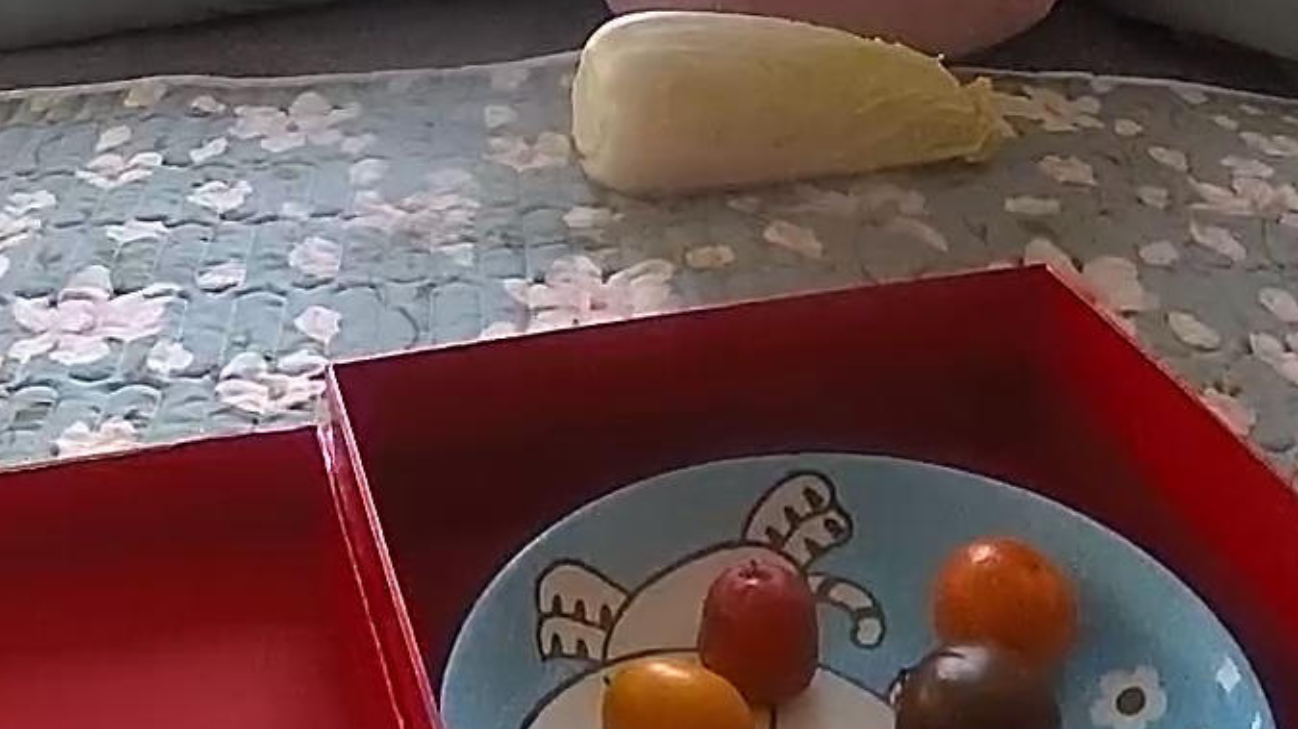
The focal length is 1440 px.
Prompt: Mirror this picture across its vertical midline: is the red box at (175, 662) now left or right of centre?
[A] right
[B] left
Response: A

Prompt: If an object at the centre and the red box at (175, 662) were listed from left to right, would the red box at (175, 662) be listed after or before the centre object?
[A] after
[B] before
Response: B

